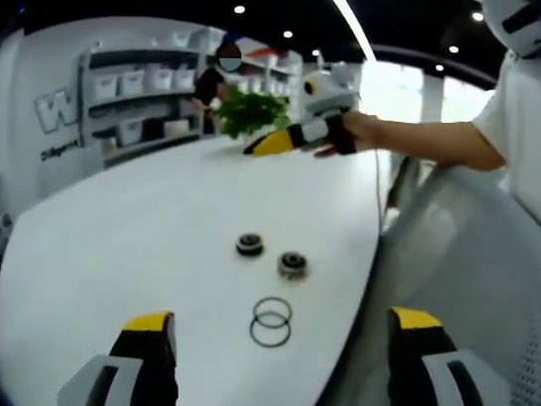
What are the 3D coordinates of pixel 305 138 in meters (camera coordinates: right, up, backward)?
(0.044, 0.084, -0.261)

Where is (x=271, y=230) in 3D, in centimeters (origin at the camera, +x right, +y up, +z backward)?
(0.2, -4.9, -37.7)

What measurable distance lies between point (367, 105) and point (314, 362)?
547.3cm

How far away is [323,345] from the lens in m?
0.179

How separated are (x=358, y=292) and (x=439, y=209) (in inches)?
6.78

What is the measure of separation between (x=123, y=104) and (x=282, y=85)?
3.121m

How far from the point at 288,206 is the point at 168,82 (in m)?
2.265

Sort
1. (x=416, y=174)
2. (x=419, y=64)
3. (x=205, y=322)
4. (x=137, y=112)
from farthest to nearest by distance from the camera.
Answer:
1. (x=419, y=64)
2. (x=137, y=112)
3. (x=416, y=174)
4. (x=205, y=322)

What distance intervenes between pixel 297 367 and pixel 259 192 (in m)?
0.421

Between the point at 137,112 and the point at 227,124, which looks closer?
the point at 227,124

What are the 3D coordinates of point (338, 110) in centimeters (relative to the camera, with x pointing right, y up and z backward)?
(9.5, 13.2, -26.8)

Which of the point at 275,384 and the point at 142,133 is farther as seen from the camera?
the point at 142,133

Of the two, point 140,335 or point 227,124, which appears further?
point 227,124

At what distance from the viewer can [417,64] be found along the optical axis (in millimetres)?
3272

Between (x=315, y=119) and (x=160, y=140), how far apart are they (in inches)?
90.75

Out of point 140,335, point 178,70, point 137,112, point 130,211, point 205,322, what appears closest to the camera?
point 140,335

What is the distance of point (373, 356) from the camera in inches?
6.14

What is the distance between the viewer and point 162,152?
1.057 m

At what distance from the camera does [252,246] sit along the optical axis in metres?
0.307

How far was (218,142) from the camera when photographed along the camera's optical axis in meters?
1.255

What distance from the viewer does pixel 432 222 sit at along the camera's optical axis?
0.239 metres

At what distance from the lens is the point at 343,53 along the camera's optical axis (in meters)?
4.204

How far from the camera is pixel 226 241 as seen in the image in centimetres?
34.5
